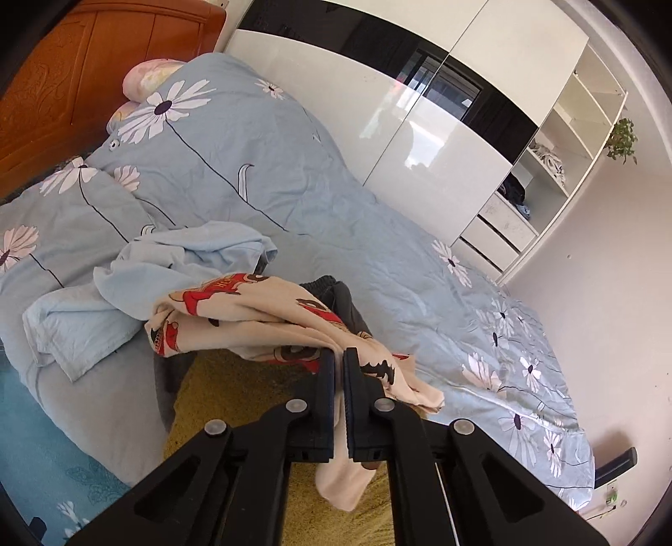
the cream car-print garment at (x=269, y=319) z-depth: 12.9 centimetres
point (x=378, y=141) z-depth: 108.9 centimetres
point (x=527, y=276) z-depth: 240.7 centimetres
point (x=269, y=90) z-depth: 57.0 centimetres
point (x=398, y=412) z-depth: 7.2 centimetres
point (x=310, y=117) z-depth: 72.0 centimetres
